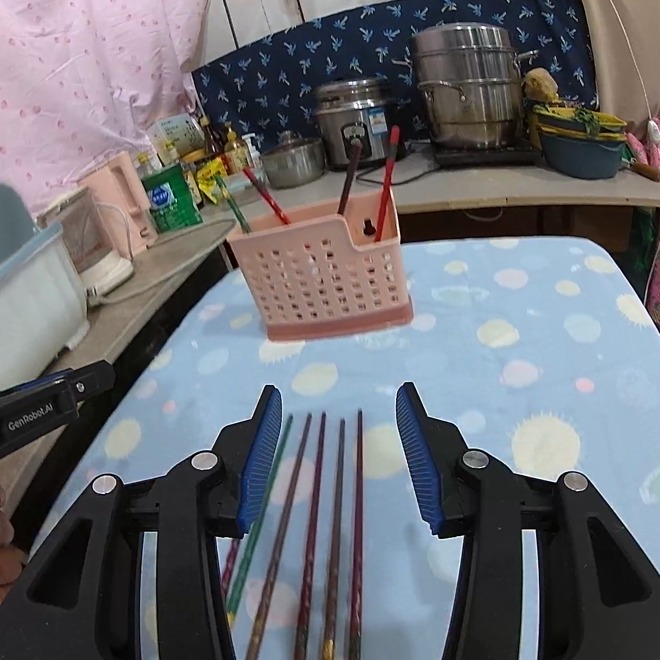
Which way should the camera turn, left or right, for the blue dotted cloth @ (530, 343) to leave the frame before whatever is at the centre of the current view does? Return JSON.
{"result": "left"}
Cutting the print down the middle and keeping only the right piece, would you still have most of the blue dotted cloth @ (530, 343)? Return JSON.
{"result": "yes"}
